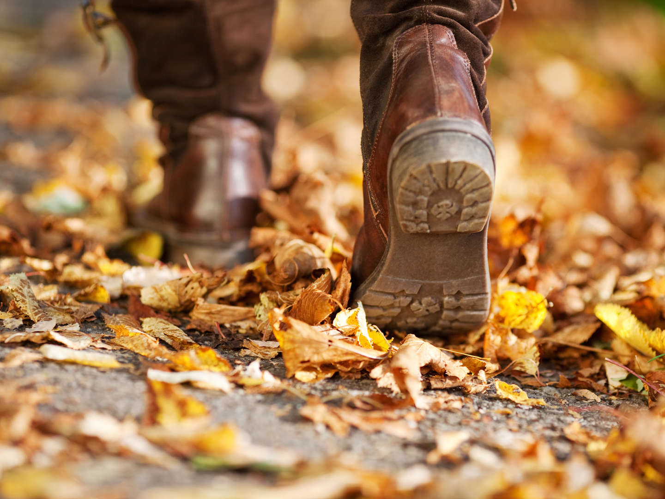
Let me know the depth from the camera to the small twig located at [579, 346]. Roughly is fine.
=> 75 centimetres
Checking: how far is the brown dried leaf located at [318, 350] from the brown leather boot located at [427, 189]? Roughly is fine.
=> 14 centimetres
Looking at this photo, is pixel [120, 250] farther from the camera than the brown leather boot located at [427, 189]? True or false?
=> True
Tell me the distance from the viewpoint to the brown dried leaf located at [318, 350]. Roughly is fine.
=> 66 centimetres
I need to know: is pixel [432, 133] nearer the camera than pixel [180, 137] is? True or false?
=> True
